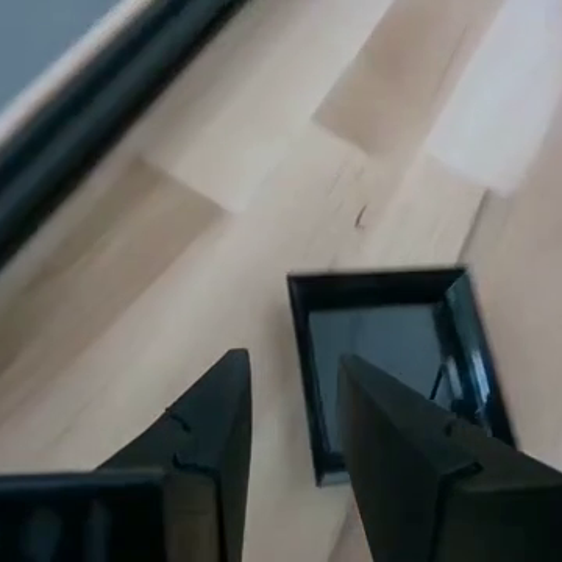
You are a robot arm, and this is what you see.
<question>How much farther forward along the gripper's pointing direction is the square mini plate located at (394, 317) than the fingertips?</question>
<answer>roughly 5.7 centimetres</answer>
<question>The square mini plate on the left side of the tool? Answer yes or no.</question>
<answer>no</answer>
